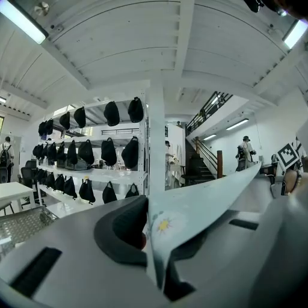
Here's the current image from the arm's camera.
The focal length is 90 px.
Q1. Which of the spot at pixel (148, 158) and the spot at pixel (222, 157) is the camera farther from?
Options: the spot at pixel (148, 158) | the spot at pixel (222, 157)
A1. the spot at pixel (222, 157)

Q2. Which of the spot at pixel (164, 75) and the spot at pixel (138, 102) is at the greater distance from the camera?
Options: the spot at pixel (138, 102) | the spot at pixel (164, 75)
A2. the spot at pixel (164, 75)

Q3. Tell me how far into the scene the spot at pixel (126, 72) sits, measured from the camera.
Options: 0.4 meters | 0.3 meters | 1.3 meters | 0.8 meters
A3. 1.3 meters

